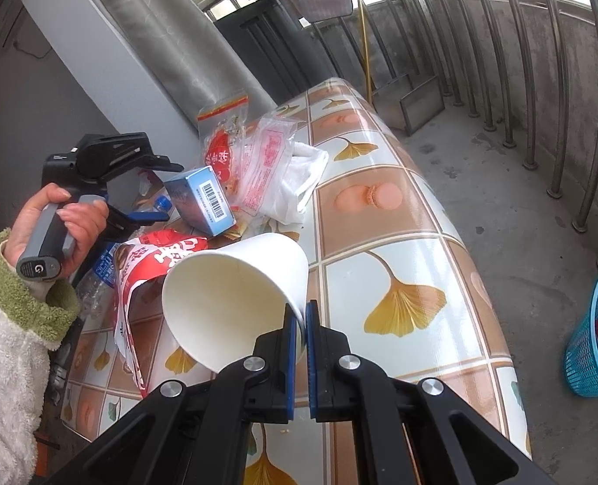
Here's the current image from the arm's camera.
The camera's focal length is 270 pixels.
The nearer to the camera, of the spot at pixel <377, 339> and the spot at pixel <282, 388>, is the spot at pixel <282, 388>.
For the spot at pixel <74, 331> versus the spot at pixel <451, 231>, the deeper object is the spot at pixel <74, 331>.
The spot at pixel <74, 331> and the spot at pixel <285, 90> sit about 100 centimeters from each other.
